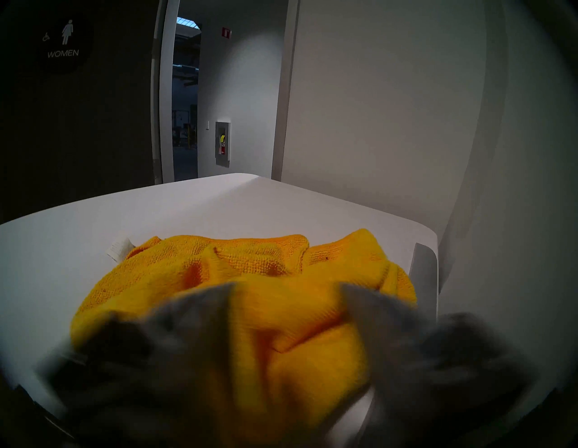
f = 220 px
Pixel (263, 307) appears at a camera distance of 9.7 cm.
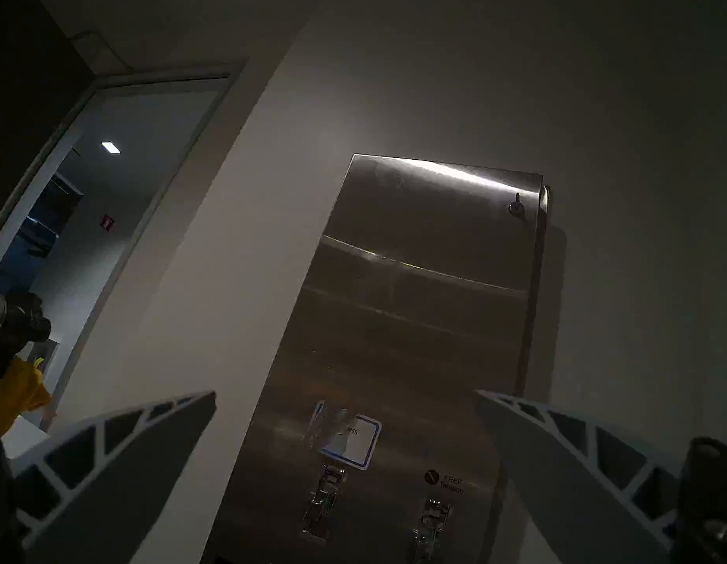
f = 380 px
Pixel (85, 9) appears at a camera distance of 142.8 cm.
